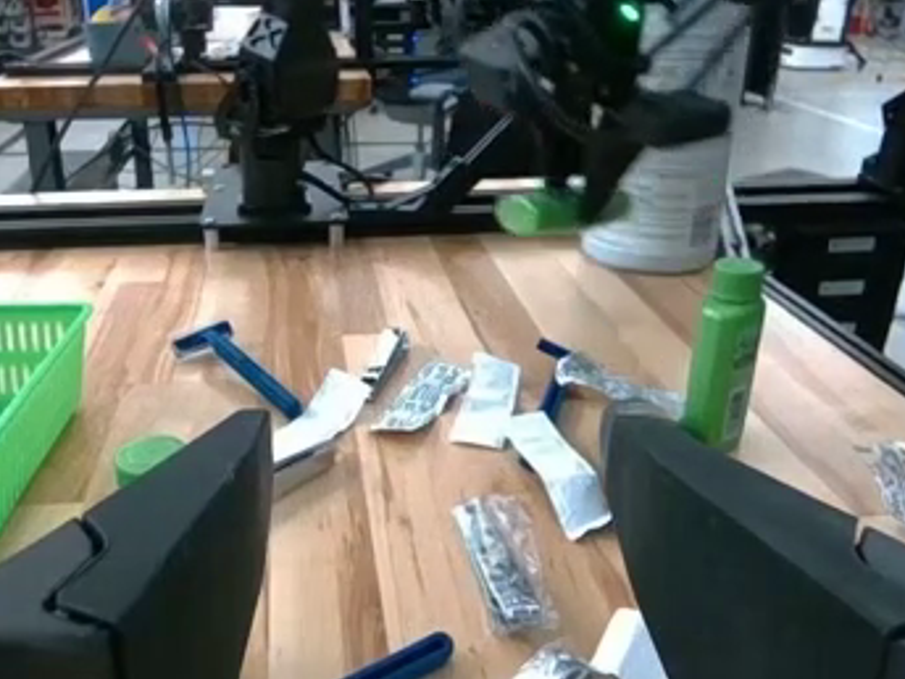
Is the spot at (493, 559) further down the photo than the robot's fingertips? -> Yes
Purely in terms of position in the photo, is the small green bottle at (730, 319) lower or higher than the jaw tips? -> Higher
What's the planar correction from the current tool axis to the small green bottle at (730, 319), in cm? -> Right: 15.7 cm / down: 8.1 cm
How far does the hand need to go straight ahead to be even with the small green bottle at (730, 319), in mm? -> 280 mm
